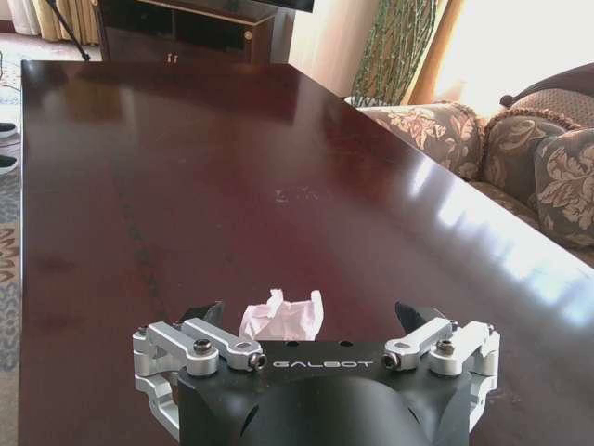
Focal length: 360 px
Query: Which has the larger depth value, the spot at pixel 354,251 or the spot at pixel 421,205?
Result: the spot at pixel 421,205
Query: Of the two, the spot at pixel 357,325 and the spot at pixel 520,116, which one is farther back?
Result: the spot at pixel 520,116
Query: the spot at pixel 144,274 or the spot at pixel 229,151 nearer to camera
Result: the spot at pixel 144,274
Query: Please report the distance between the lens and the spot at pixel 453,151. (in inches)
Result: 50.6 in
